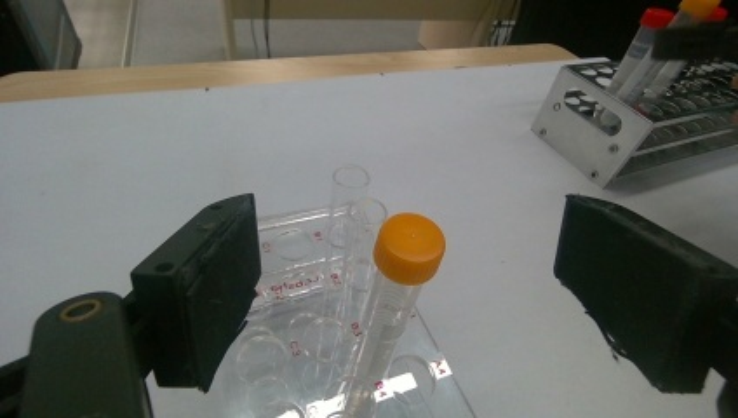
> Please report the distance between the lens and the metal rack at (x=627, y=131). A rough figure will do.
Approximately 32 cm
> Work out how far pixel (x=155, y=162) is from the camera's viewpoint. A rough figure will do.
Approximately 30 cm
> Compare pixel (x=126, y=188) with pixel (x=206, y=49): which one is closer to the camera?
Pixel (x=126, y=188)
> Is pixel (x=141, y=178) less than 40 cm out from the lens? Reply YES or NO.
YES
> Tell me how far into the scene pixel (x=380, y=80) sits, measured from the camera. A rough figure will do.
Approximately 44 cm
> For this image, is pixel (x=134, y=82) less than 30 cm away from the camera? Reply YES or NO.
NO
